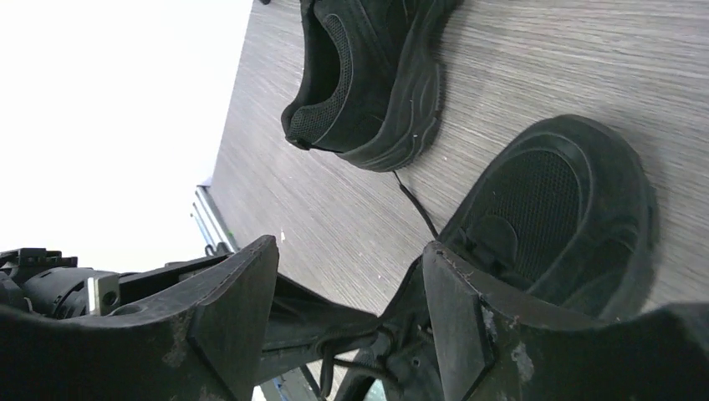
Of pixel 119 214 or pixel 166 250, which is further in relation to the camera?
pixel 166 250

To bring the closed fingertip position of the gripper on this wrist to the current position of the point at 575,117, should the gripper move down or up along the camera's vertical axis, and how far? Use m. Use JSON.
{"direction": "up", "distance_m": 0.059}

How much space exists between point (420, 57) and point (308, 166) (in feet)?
0.741

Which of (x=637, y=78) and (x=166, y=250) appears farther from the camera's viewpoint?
(x=166, y=250)

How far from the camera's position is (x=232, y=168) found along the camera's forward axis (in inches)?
26.18

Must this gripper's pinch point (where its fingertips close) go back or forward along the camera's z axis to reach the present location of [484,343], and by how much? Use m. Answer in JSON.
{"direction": "back", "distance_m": 0.074}

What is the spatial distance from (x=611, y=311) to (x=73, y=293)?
0.938 feet

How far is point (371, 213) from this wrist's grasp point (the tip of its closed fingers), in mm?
217

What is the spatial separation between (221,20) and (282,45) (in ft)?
0.722

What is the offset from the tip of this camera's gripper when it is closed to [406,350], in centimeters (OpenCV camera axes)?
(3.0, 6.3, 4.4)

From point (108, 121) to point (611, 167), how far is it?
76.0 cm

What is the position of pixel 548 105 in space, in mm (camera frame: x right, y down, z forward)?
(127, -63, 236)

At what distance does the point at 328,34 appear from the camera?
10.21 inches

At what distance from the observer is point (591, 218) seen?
6.54 inches

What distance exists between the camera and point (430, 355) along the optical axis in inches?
7.38

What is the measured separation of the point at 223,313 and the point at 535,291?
0.150m

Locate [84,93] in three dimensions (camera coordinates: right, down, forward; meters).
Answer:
(-0.465, -0.186, 0.612)

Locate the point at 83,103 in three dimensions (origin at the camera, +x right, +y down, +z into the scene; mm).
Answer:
(-473, -171, 619)

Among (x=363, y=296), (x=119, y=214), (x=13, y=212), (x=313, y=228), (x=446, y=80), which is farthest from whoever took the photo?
(x=119, y=214)

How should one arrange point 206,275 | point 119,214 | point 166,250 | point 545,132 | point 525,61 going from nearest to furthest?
point 206,275 < point 545,132 < point 525,61 < point 119,214 < point 166,250

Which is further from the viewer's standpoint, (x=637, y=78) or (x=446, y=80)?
(x=446, y=80)

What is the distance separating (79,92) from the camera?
608 millimetres

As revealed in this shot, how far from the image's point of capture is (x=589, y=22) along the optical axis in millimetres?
219

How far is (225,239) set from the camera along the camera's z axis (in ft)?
2.175

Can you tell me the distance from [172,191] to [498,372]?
83.1 cm

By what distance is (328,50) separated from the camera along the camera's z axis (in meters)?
0.267

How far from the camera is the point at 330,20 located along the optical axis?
9.80 inches
